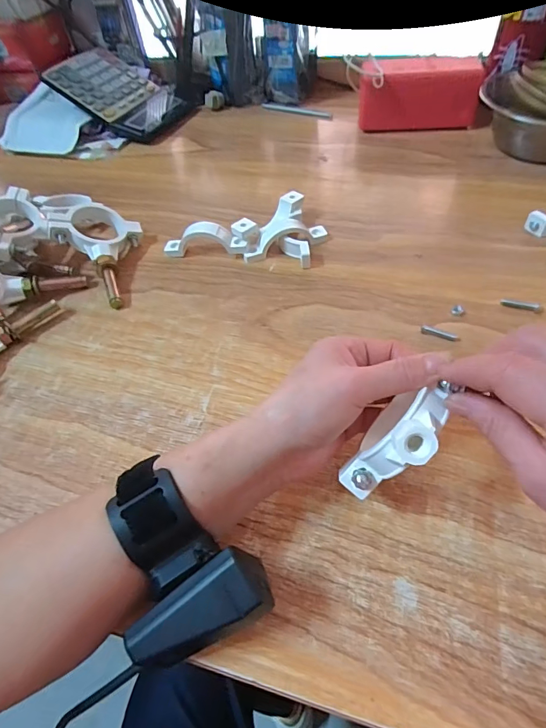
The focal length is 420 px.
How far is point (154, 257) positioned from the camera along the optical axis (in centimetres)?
45.0

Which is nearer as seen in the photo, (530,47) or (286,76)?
(530,47)

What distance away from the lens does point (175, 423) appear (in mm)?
318

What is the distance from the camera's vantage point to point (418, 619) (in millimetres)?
227

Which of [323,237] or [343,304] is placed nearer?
[343,304]

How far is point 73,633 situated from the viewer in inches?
7.90

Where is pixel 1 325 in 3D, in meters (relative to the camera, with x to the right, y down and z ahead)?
(-0.238, -0.034, 0.371)

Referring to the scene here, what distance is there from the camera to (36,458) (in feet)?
1.014

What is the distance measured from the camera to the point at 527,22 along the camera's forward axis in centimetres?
52.6

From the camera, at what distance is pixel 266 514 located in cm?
27.0

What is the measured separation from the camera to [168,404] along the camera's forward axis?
33.0 cm

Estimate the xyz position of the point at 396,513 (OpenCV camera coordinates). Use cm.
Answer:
(7.7, 9.3, 26.3)

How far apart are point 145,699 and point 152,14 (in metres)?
0.930

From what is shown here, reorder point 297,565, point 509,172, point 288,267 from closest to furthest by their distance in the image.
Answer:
point 297,565, point 288,267, point 509,172

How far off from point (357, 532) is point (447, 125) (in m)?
0.541

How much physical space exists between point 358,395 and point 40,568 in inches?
7.01

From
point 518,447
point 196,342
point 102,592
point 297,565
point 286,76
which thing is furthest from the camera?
point 286,76

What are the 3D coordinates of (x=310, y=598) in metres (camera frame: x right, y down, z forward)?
(0.021, 0.132, 0.238)

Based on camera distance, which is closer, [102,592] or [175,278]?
[102,592]

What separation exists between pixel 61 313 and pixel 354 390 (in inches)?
12.19

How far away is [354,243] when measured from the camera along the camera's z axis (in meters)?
0.436

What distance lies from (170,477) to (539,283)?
1.170 feet

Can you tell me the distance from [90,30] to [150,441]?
78.2 centimetres
